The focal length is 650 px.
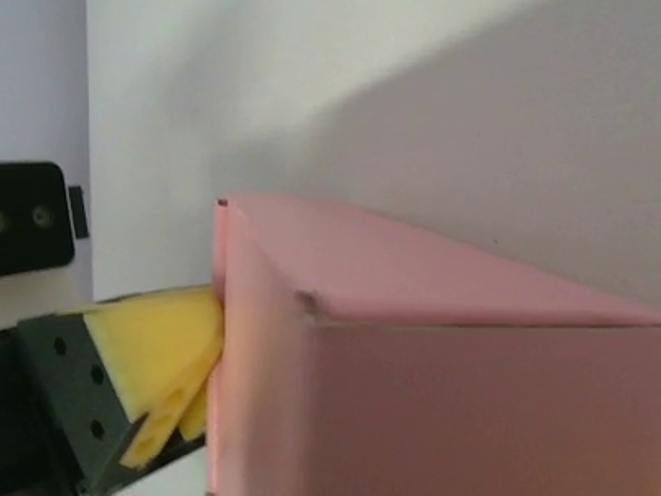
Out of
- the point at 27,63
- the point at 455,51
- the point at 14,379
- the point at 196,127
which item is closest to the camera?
the point at 455,51

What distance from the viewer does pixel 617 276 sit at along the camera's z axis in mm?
116

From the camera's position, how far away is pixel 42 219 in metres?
0.236

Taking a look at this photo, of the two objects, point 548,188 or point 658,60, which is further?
point 548,188

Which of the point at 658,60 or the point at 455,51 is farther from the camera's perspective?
the point at 455,51

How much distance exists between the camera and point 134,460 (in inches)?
7.28

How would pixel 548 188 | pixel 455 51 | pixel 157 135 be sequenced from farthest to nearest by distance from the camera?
1. pixel 157 135
2. pixel 455 51
3. pixel 548 188

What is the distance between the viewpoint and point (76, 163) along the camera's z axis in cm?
62.8

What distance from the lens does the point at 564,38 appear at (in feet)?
0.417

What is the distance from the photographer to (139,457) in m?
0.186

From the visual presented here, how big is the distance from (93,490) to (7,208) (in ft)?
0.343

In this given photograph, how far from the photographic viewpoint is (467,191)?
0.500 ft

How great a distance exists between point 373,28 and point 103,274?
0.417 metres

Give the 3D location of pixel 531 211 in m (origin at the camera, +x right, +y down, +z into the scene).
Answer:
(0.042, -0.008, 0.135)

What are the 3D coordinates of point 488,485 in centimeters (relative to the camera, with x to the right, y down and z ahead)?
(1.6, 2.4, 6.3)

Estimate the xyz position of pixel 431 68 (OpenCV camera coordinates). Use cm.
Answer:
(2.5, -4.5, 16.4)

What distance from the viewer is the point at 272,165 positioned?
0.811 feet

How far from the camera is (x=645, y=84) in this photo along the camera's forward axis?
11.1cm

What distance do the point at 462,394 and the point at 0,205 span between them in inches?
8.27

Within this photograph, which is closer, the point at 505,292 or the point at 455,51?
the point at 505,292

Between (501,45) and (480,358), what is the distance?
0.101m

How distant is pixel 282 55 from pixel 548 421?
0.656 ft

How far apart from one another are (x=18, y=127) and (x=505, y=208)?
1.842 ft
